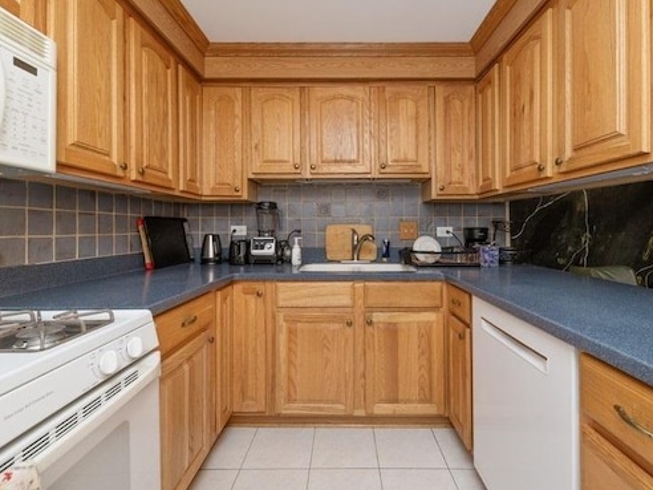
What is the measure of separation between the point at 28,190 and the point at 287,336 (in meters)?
1.29

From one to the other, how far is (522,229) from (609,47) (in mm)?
1372

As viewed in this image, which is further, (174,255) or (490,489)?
(174,255)

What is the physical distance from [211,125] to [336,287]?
4.24 ft

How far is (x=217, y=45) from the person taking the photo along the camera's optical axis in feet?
7.66

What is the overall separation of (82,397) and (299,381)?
1.34 meters

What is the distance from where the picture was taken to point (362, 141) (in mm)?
2395

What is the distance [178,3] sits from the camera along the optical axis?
1917 mm

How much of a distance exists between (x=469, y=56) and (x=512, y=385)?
1930 mm

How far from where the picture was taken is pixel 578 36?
136cm

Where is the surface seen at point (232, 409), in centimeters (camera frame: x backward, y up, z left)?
(-210, -89, 50)

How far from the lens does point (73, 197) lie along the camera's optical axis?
1777 mm

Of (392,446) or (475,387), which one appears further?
(392,446)

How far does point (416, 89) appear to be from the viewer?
7.78 ft

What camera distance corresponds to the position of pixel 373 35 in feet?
7.18

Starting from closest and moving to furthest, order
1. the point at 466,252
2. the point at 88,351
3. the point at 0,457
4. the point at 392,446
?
the point at 0,457 < the point at 88,351 < the point at 392,446 < the point at 466,252

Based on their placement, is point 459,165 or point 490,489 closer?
point 490,489

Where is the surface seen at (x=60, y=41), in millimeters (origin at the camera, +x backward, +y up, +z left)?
(-1266, 641, 837)

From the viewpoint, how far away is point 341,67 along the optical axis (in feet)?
7.59

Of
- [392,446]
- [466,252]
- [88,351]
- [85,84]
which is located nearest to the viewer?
[88,351]

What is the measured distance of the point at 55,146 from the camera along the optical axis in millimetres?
1169

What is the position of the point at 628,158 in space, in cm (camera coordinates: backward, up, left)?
(-114, 26, -92)

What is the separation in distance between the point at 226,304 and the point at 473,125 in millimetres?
1803
